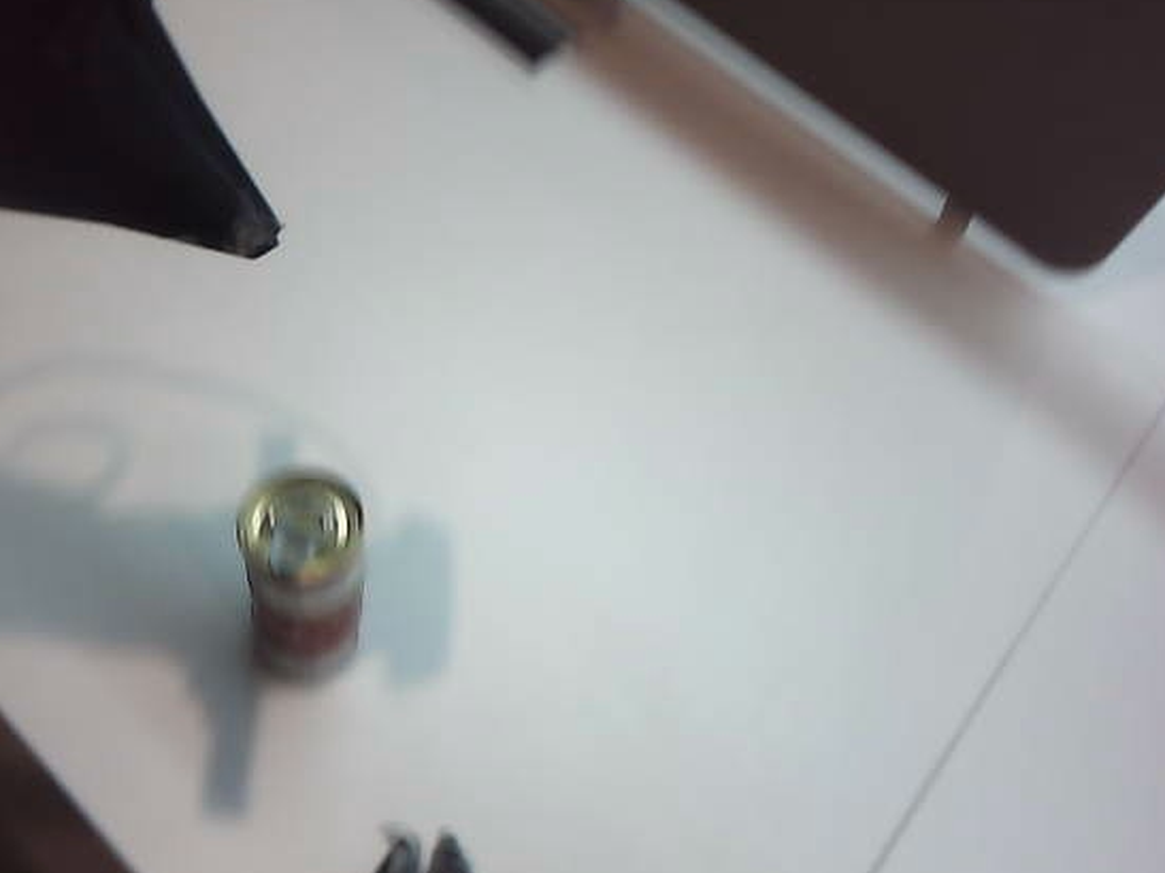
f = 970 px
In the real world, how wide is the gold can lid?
Roughly 2.0 inches.
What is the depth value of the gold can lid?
Roughly 15.9 inches.
